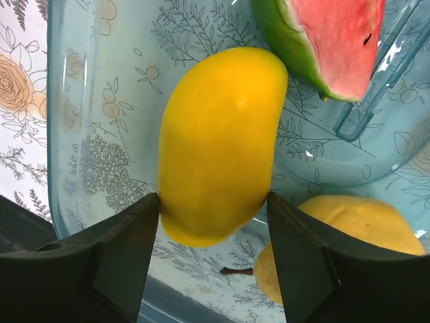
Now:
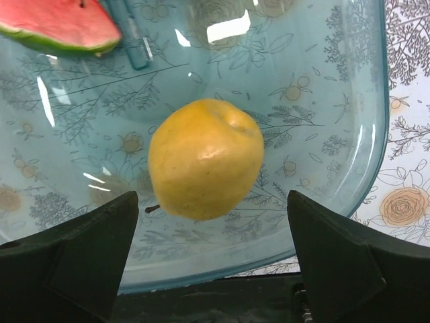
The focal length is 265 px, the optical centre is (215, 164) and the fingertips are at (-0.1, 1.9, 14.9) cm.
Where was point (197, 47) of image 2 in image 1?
[398, 151]
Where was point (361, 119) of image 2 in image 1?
out of view
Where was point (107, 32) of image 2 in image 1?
[358, 89]
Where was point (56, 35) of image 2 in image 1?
[323, 62]
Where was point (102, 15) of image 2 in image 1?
[370, 66]
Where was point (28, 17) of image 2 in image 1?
[319, 21]
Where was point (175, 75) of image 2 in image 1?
[352, 155]
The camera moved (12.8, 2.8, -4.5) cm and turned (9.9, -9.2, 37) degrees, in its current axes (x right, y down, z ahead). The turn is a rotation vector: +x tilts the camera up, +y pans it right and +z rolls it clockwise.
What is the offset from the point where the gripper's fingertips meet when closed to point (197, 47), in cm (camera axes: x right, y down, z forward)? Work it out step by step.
Match in image 1: (398, 151)
Lens distortion: small
Without the rotation = (398, 151) rotated by (-9.9, 9.2, -37) degrees = (422, 63)
Disparity in x = 422 - 197 = 225 px
Pixels from centre = 422 - 215 = 207 px
Depth = (focal length * move right - pixels from centre * move ahead) / disparity = (265 * 12.8 - 207 * (-4.5)) / 225 = (3392 - (-931.5)) / 225 = 4323.5 / 225 = 19.2 cm
Right of the camera = (x - centre x) * depth / focal length = (197 - 215) * 19.2 / 265 = -1.3 cm
Down from the camera = (y - centre y) * depth / focal length = (47 - 164) * 19.2 / 265 = -8.5 cm
Offset = (right, down, depth) - fingertips = (-1.3, -8.5, 19.2) - (-0.1, 1.9, 14.9) = (-1.2, -10.4, 4.3) cm
If I closed now, would that point be between the fingertips? no
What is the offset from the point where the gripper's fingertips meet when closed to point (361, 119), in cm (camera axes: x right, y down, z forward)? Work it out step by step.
Match in image 1: out of view, so can't triangulate
Estimated depth: about 20.3 cm
Right of the camera: about 11.4 cm
Down from the camera: about -3.5 cm
Offset = (right, down, depth) - fingertips = (11.4, -3.5, 20.3) - (-0.1, 1.9, 14.9) = (11.5, -5.4, 5.4) cm
If I closed now, would that point be between the fingertips? no
